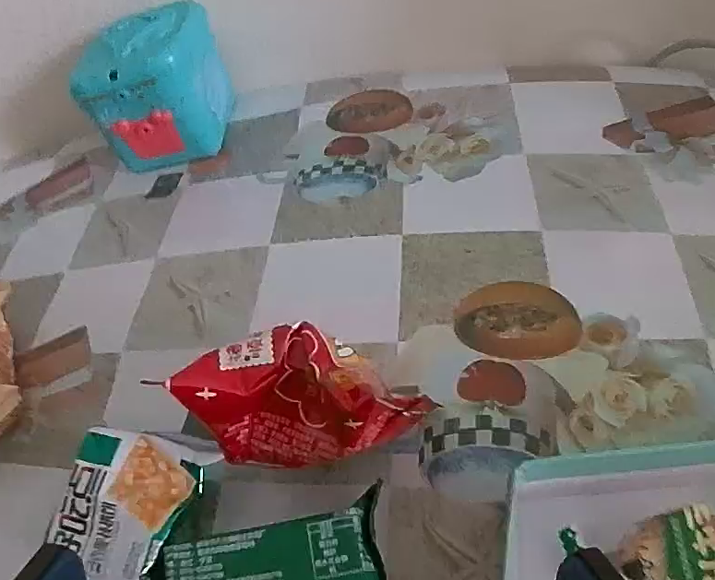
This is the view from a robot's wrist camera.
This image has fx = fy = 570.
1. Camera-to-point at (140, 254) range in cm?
The point at (140, 254) sits about 30.5 centimeters away.
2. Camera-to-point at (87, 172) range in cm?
The point at (87, 172) sits about 38.0 centimeters away.
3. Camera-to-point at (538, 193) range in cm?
The point at (538, 193) sits about 27.8 centimeters away.
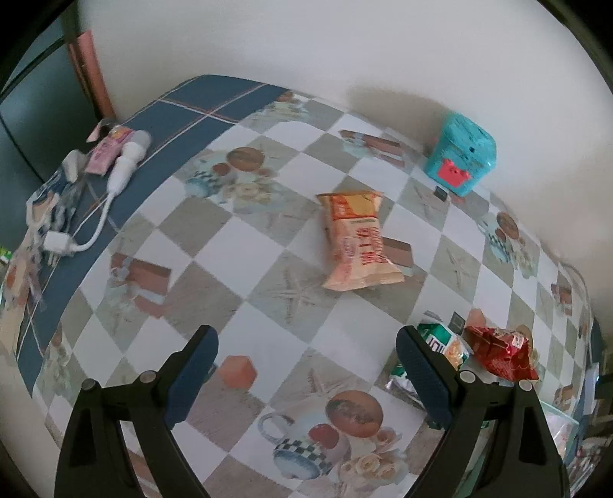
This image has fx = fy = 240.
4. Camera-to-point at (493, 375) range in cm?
The point at (493, 375) sits about 17.8 centimeters away.
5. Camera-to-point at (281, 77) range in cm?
The point at (281, 77) sits about 34.0 centimeters away.
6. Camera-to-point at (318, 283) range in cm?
The point at (318, 283) sits about 21.0 centimeters away.
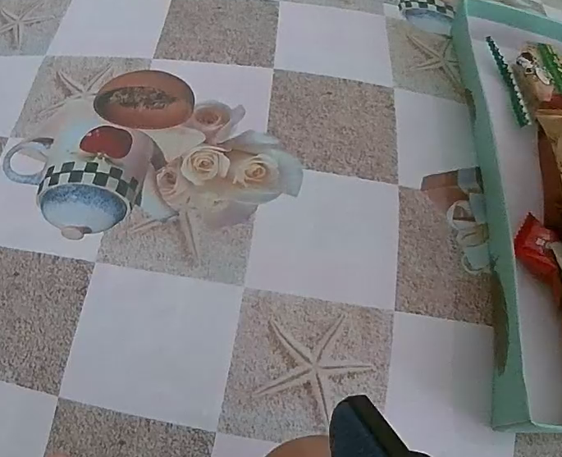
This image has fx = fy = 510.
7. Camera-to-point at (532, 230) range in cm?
The point at (532, 230) sits about 22.7 centimeters away.
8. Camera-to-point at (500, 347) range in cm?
The point at (500, 347) sits about 20.5 centimeters away.
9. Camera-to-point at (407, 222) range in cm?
The point at (407, 222) sits about 23.3 centimeters away.
